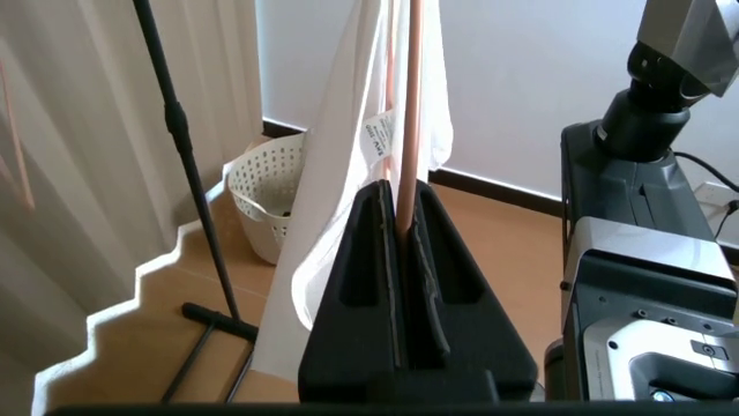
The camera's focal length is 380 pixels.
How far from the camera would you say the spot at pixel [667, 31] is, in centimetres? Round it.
37 cm

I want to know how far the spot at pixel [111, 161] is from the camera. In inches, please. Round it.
36 in

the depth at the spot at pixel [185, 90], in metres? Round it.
1.04 m

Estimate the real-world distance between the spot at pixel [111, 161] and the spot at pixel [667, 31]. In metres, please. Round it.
1.08 m

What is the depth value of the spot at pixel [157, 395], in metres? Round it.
1.04 m

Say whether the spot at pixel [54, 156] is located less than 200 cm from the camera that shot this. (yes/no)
yes

